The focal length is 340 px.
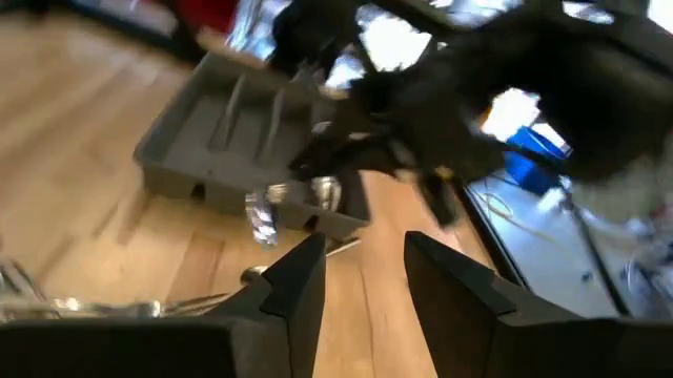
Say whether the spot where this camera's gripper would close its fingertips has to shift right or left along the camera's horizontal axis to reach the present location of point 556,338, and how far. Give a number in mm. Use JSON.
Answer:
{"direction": "right", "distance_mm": 18}

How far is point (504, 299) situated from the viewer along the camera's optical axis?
6.3cm

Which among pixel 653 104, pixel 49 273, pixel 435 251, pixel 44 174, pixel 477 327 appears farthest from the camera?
pixel 44 174

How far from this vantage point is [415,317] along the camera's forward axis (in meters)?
0.353

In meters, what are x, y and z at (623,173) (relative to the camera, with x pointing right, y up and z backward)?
(0.143, 0.009, -0.168)

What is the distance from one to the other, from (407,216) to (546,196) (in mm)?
3619

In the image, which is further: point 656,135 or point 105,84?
point 105,84

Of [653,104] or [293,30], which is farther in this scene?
[293,30]

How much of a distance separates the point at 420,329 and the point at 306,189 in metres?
0.214

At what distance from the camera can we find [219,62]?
1.751ft

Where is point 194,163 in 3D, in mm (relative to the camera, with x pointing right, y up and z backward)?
(-165, 32, -392)

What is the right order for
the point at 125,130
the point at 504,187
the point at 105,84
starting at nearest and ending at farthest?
the point at 125,130 → the point at 105,84 → the point at 504,187

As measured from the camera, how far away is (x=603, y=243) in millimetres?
3178

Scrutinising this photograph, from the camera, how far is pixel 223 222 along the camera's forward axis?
1.138 feet

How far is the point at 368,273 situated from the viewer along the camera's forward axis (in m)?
0.376

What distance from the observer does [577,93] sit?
7.06 inches

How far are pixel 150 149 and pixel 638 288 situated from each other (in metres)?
3.536

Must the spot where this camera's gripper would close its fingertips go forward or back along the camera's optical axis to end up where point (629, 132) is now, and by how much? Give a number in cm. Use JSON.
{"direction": "forward", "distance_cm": 5.4}

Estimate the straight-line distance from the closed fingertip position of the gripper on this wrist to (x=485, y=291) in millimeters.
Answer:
47

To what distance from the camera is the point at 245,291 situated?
6.6 cm

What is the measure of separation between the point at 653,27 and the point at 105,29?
2.314 ft

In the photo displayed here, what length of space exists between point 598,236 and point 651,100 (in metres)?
3.922

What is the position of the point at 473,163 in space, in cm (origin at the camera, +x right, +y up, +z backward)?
(7.6, 1.5, -18.8)

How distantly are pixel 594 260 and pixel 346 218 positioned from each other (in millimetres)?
3300

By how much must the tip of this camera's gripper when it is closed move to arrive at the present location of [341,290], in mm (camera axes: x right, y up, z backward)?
(-6, -81, -231)

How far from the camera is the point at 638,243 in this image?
126.50 inches

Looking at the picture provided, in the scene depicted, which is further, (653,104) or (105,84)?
(105,84)
